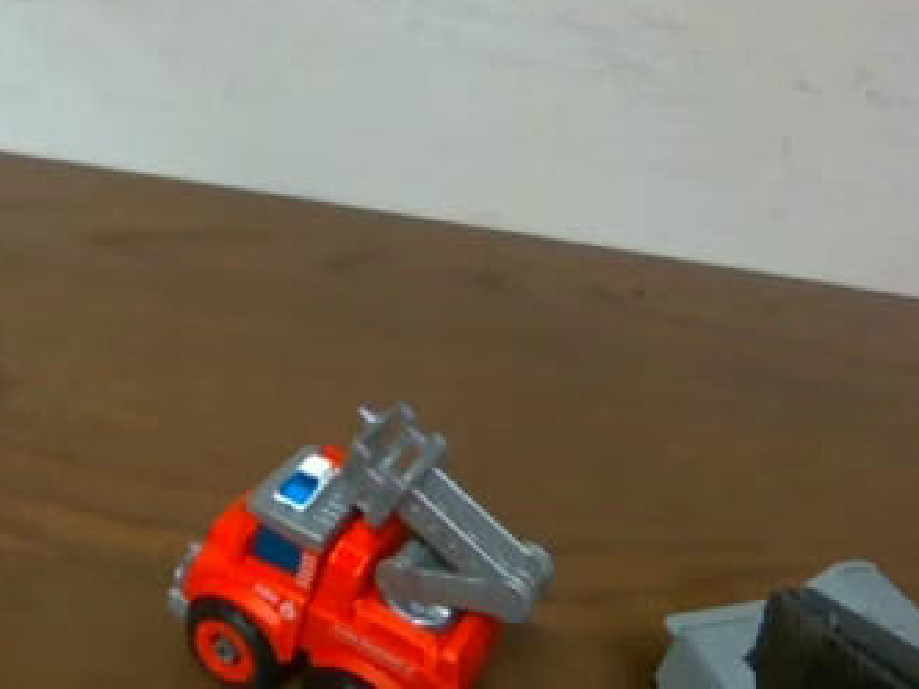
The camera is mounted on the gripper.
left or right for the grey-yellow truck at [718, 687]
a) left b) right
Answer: b) right
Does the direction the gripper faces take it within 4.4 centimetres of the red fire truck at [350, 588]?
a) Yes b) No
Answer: b) No
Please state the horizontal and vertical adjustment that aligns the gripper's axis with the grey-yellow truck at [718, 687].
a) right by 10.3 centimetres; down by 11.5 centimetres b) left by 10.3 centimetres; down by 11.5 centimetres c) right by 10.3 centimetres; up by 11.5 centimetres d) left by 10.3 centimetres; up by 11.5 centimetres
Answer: a) right by 10.3 centimetres; down by 11.5 centimetres
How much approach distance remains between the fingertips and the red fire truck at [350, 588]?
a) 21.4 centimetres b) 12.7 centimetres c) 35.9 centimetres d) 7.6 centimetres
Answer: b) 12.7 centimetres
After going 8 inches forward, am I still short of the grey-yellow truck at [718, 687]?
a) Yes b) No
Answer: b) No
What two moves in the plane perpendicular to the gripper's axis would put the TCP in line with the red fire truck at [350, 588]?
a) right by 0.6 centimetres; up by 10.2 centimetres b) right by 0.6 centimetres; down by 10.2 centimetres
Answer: b) right by 0.6 centimetres; down by 10.2 centimetres
